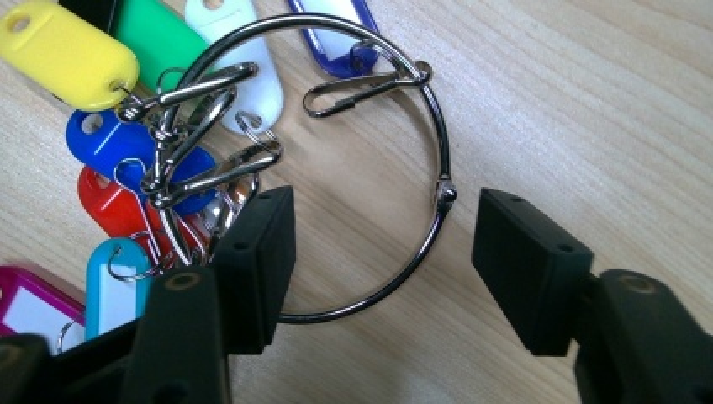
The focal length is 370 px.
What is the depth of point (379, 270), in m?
0.118
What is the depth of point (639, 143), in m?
0.121
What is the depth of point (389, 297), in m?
0.119
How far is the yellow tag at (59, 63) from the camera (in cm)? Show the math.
True size ≈ 2.1 cm
Edges: (44, 87), (86, 23)
Size in pixels = √((86 − 44)² + (87 − 23)²) = 77 px
Distance from the camera = focal length × true size / size in pixels = 370 × 2.1 / 77 = 10.1 cm
